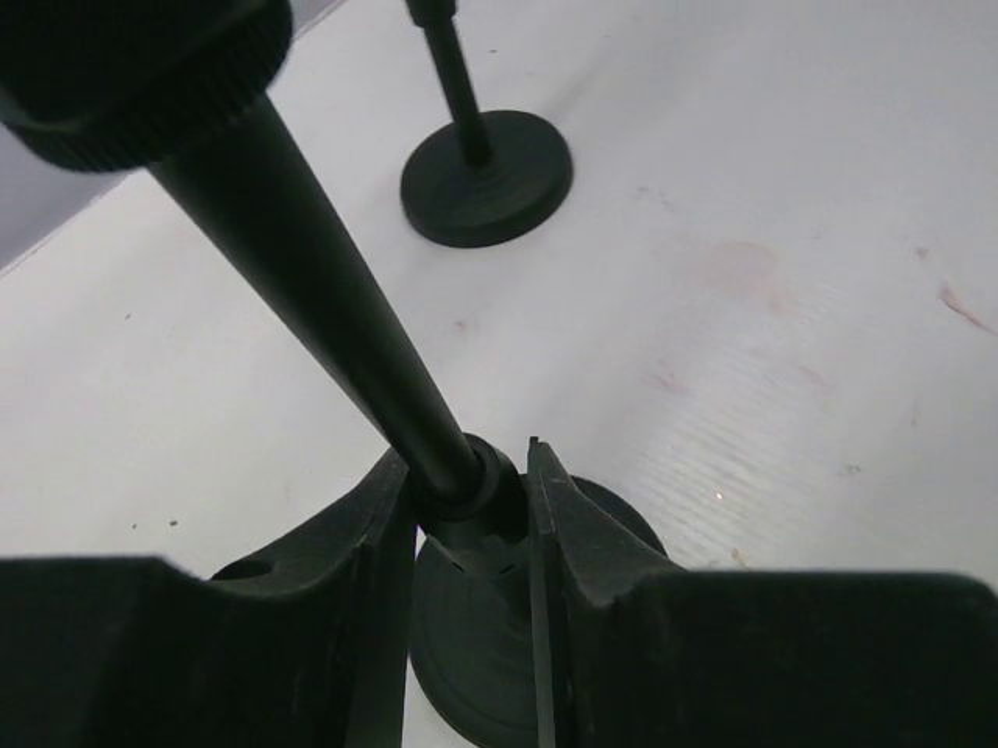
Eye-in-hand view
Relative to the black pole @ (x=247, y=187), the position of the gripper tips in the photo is lower.
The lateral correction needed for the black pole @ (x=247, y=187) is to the left.
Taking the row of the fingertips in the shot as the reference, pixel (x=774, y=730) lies below it.
